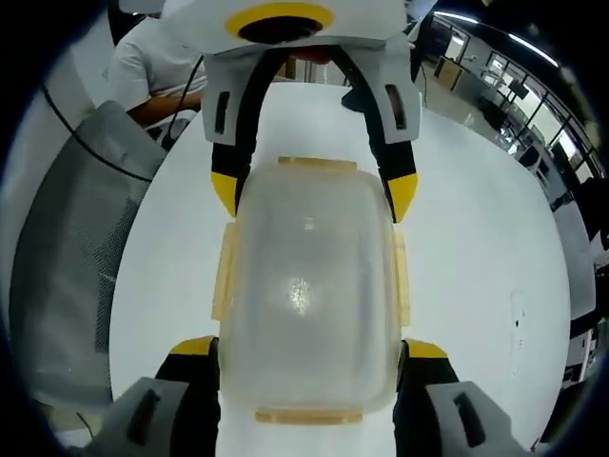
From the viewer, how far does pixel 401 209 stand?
12.7 centimetres

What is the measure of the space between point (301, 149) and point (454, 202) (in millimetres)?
241

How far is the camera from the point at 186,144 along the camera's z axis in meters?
0.265

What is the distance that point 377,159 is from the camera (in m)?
0.106

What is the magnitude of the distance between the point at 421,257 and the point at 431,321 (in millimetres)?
74

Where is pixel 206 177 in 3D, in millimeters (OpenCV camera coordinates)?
(-133, -87, 235)

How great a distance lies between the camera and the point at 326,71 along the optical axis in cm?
145.2

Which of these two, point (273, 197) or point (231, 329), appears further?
point (273, 197)

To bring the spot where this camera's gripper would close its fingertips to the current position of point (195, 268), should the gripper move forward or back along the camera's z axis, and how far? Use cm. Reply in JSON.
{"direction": "forward", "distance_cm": 6.0}

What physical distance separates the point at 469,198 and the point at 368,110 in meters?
0.286

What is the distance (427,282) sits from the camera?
0.624ft

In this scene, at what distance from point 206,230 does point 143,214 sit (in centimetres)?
11.8

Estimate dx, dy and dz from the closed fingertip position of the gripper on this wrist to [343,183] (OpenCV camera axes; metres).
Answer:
(0.020, -0.104, 0.028)

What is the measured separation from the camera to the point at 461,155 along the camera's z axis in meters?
0.291

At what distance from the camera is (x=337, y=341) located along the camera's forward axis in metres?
0.124

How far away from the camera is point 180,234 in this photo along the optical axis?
0.661 feet

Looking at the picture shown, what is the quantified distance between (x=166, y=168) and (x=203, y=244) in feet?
0.541

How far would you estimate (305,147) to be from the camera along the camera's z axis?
0.851ft

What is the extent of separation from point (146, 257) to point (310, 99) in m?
0.387

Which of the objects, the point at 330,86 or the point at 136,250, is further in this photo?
the point at 330,86

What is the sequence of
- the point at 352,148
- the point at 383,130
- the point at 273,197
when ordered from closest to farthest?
the point at 383,130 < the point at 273,197 < the point at 352,148

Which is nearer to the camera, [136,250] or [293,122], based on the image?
[136,250]

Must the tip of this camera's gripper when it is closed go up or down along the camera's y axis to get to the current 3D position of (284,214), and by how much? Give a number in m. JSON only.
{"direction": "up", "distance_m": 0.075}

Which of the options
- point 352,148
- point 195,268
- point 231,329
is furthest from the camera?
point 352,148

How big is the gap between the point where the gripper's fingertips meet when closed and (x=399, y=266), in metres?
0.072

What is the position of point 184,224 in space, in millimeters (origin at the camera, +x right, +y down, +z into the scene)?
(-144, -22, 207)

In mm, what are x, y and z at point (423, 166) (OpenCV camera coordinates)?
(188, -122, 262)
